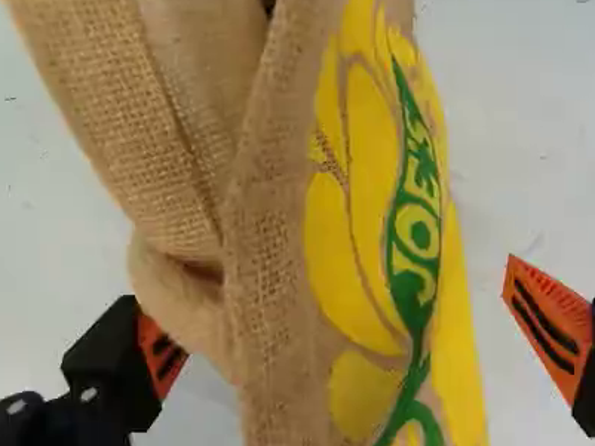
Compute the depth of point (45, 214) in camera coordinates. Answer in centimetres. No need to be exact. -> about 44 centimetres
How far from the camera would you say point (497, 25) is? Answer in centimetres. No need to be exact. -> about 28 centimetres
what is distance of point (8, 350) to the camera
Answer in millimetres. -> about 507 millimetres
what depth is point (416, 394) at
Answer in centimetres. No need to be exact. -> about 16 centimetres
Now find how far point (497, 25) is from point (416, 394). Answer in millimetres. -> about 312 millimetres
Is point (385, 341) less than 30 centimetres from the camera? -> yes
